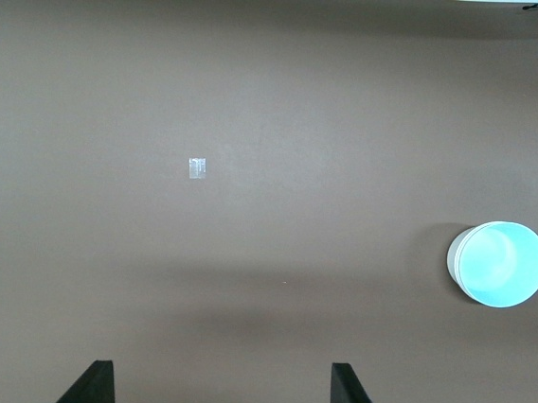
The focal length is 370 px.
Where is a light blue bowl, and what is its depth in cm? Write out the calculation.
Position in the image: (497, 259)
Opposite edges: (497, 221), (497, 306)
Size in the image = 306 - 221 = 85 px
True size ~ 12.3 cm
Depth = focal length * true size / size in the image = 370 * 12.3 / 85 = 53.5 cm
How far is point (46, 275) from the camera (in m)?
0.58
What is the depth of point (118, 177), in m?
0.56
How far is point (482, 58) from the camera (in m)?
0.53
